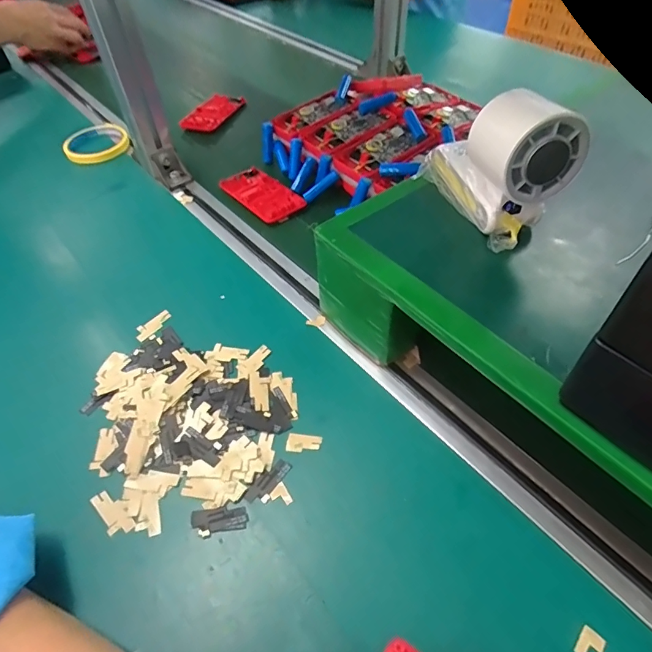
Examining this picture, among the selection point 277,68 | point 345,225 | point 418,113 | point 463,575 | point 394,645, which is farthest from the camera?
point 277,68

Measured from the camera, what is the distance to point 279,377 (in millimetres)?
400

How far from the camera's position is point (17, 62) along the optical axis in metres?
0.85

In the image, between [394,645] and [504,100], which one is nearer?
[394,645]

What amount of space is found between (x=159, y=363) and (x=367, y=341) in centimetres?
19.2

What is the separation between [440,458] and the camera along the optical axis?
342 mm

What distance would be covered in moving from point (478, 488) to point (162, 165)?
20.97 inches

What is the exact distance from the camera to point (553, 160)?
0.974 feet

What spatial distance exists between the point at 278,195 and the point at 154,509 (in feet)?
1.27

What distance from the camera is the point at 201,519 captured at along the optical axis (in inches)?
12.86

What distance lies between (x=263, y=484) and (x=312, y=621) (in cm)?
9.6

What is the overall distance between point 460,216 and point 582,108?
10.41 inches

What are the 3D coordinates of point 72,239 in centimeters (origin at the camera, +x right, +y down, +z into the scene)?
(-50.2, -17.0, 88.4)

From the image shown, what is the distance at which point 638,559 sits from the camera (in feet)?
0.99

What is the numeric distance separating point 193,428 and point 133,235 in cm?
67.7

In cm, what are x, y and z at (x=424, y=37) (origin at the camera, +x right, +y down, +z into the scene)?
(25.4, -74.3, 115.2)

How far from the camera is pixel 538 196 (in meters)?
0.32

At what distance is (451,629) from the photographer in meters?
0.28

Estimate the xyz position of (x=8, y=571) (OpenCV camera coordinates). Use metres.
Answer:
(-0.186, 0.143, 0.261)

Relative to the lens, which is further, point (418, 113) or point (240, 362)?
point (418, 113)

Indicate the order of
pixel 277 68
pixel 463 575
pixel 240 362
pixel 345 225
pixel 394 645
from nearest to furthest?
pixel 394 645 < pixel 463 575 < pixel 345 225 < pixel 240 362 < pixel 277 68

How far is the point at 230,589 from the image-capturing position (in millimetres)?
299

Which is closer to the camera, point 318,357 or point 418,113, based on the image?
point 318,357
